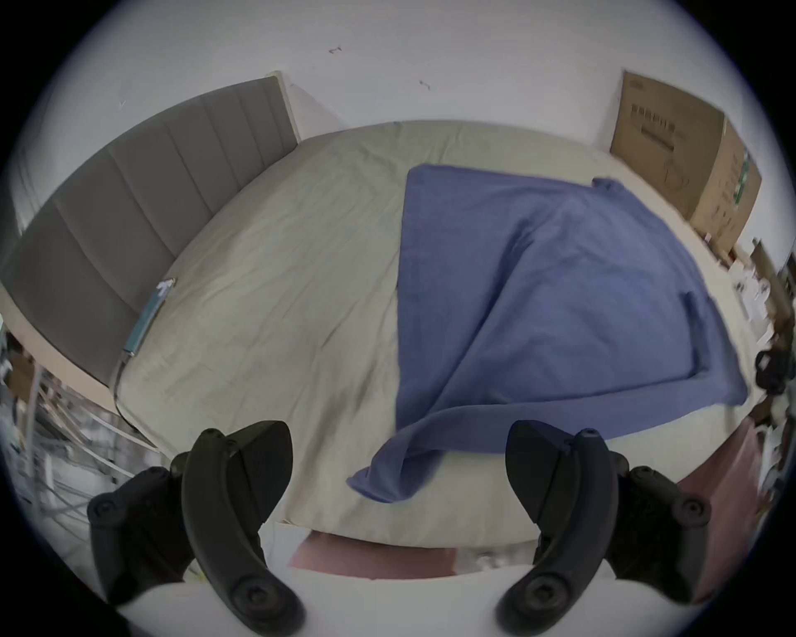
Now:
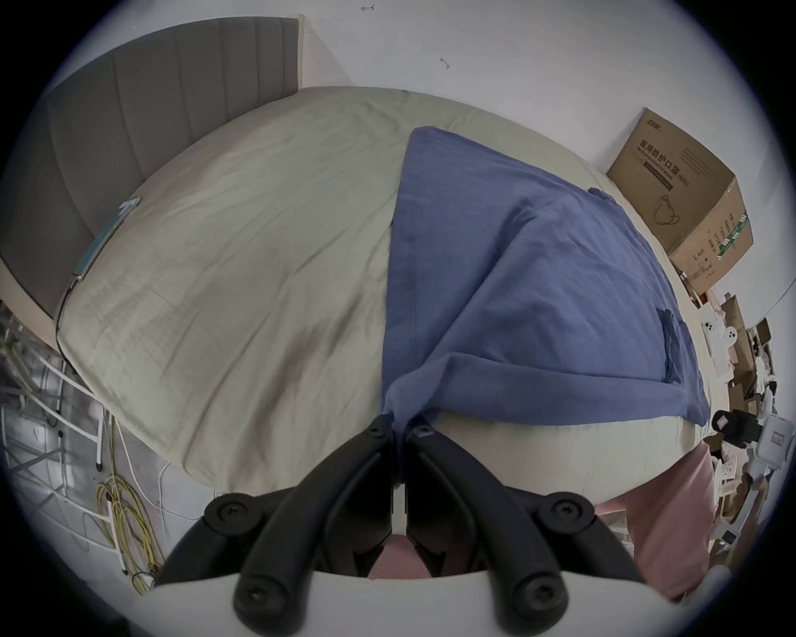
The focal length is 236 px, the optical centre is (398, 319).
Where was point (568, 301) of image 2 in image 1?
[573, 323]
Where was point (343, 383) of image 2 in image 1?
[369, 433]
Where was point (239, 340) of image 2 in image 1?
[285, 406]
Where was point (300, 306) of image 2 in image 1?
[329, 375]
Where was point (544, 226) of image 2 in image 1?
[543, 248]
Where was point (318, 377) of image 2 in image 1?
[349, 430]
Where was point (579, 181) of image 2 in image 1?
[581, 174]
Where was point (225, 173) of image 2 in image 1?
[248, 252]
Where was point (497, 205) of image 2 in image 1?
[496, 237]
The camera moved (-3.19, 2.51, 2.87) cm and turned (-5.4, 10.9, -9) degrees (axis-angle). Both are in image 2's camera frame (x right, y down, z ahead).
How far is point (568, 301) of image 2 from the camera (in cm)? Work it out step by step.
Match in image 1: (573, 323)
Lens distortion: too large to triangulate
Estimated depth ≈ 18.6 cm
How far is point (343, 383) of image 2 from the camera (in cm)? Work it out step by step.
Match in image 1: (369, 433)
Lens distortion: too large to triangulate
Estimated depth ≈ 12.8 cm
